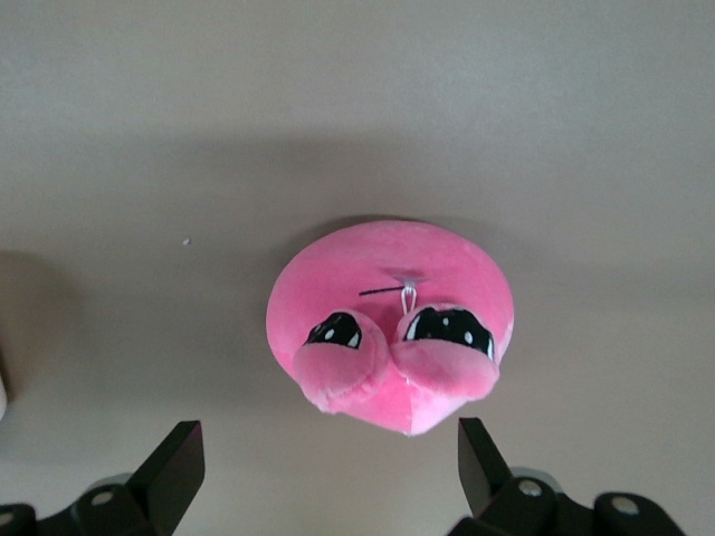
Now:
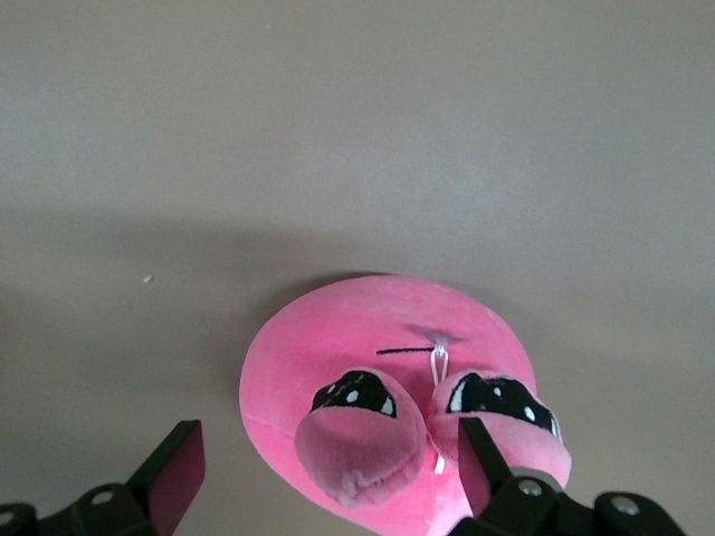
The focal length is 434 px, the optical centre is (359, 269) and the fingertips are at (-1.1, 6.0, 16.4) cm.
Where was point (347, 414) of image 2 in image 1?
[322, 349]
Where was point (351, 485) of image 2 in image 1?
[324, 397]
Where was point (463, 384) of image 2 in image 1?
[418, 317]
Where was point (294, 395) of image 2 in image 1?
[300, 331]
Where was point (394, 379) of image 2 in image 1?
[368, 316]
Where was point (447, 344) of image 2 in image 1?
[415, 283]
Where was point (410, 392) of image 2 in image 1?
[380, 325]
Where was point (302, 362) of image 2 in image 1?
[304, 306]
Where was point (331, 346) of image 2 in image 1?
[324, 292]
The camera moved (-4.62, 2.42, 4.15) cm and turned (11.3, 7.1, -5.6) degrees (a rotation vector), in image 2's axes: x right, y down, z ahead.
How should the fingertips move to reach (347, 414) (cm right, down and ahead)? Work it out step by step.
Same point in image 1: (322, 349)
Lens distortion: small
Corrected for the turn = (322, 349) rotated by (-11.3, -7.1, 5.6) degrees = (250, 438)
Disparity in x = 250 - 347 = -97 px
Pixels from centre = 250 - 359 = -109 px
Depth = (focal length × move right - pixels from centre × move ahead) / disparity = (434 × (-4.62) - (-109) × 4.15) / (-97) = (-2005.08 - (-452.35)) / (-97) = -1552.73 / (-97) = 16.0 cm
Right of the camera = (x - centre x) × depth / focal length = (347 - 359) × 16.0 / 434 = -0.4 cm
Down from the camera = (y - centre y) × depth / focal length = (414 - 269) × 16.0 / 434 = 5.3 cm
From the fingertips = (right, down, depth) - fingertips = (-0.4, 5.3, 16.0) - (-1.1, 6.0, 16.4) = (0.7, -0.7, -0.4) cm
Between the fingers? yes
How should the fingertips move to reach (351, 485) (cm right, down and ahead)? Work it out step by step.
Same point in image 1: (324, 397)
Lens distortion: small
Corrected for the turn = (324, 397) rotated by (-11.3, -7.1, 5.6) degrees = (245, 494)
Disparity in x = 245 - 351 = -106 px
Pixels from centre = 245 - 359 = -114 px
Depth = (focal length × move right - pixels from centre × move ahead) / disparity = (434 × (-4.62) - (-114) × 4.15) / (-106) = (-2005.08 - (-473.1)) / (-106) = -1531.98 / (-106) = 14.5 cm
Right of the camera = (x - centre x) × depth / focal length = (351 - 359) × 14.5 / 434 = -0.3 cm
Down from the camera = (y - centre y) × depth / focal length = (485 - 269) × 14.5 / 434 = 7.2 cm
From the fingertips = (right, down, depth) - fingertips = (-0.3, 7.2, 14.5) - (-1.1, 6.0, 16.4) = (0.8, 1.2, -1.9) cm
Between the fingers? maybe
